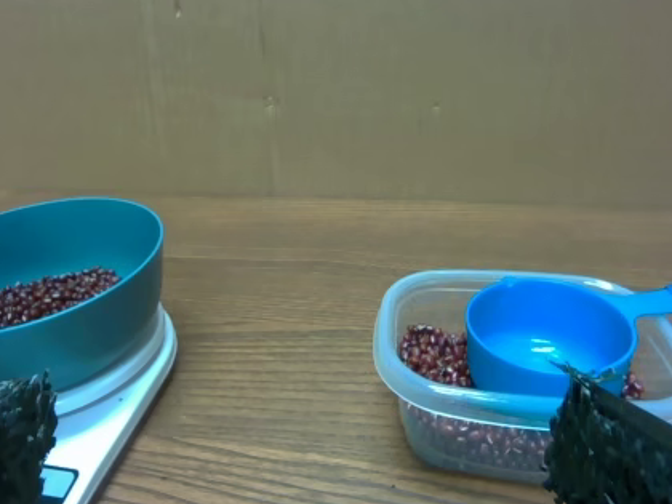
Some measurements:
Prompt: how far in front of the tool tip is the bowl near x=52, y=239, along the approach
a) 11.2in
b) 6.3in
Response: a)

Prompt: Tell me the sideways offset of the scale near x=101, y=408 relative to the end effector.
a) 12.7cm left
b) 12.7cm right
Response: a)

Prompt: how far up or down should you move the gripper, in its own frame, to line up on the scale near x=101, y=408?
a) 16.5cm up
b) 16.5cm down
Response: b)

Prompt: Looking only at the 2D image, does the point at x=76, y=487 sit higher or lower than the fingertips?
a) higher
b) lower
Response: b)

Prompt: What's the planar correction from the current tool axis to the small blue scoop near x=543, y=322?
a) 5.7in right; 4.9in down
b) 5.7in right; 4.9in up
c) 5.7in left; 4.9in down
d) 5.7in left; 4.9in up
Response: a)

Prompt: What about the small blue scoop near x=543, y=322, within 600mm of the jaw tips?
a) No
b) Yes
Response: b)

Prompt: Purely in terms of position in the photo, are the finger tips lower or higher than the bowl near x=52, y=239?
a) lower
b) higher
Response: a)

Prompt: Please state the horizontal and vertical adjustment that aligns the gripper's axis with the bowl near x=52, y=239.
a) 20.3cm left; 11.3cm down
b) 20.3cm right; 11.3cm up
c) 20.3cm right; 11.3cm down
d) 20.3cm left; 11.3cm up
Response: a)

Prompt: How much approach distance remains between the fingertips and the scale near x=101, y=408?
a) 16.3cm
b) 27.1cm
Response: a)

